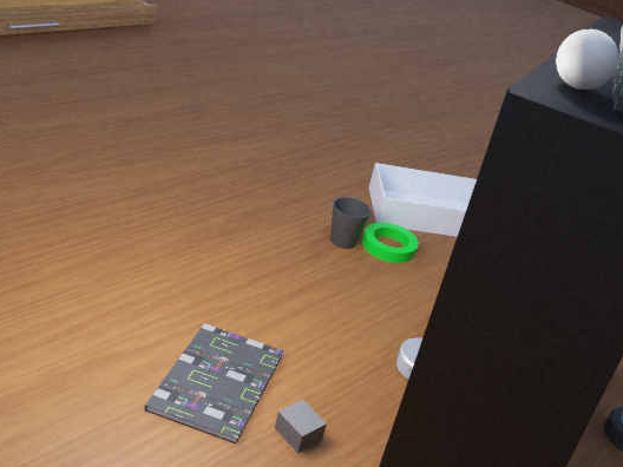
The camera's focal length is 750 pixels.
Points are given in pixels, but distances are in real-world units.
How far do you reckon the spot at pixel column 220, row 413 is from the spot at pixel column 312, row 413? ~13.0 centimetres
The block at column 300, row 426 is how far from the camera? ~105.8 centimetres
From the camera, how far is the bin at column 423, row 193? ~179.4 centimetres
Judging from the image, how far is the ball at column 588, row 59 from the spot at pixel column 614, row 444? ~74.6 centimetres
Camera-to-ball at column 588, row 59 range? ~67.3 centimetres
